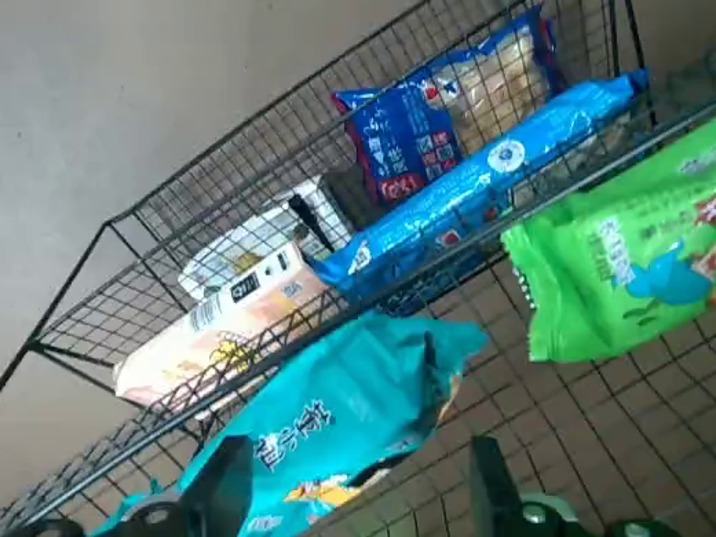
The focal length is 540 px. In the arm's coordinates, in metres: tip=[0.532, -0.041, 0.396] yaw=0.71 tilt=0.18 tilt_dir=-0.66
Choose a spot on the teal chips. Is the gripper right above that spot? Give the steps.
Teal chips: at (342, 408)
Going straight down, the gripper lands at: (363, 453)
Error right in the image ≈ -0.006 m
Error up in the image ≈ 0.017 m
Image right, in the arm's axes = (cos(yaw), sin(yaw)) = (cos(0.71), sin(0.71)) = (0.758, 0.652)
Image up, in the arm's axes = (-sin(yaw), cos(yaw)) = (-0.652, 0.758)
Move = error right · image right + error up · image up = -0.006 · (0.758, 0.652) + 0.017 · (-0.652, 0.758) = (-0.016, 0.009) m
Goal = tip + move = (0.532, -0.041) + (-0.016, 0.009) = (0.516, -0.032) m
Distance to move = √((-0.016)² + 0.009²) = 0.018 m
Lined up (within 0.02 m)? 0.018 < 0.02, so yes
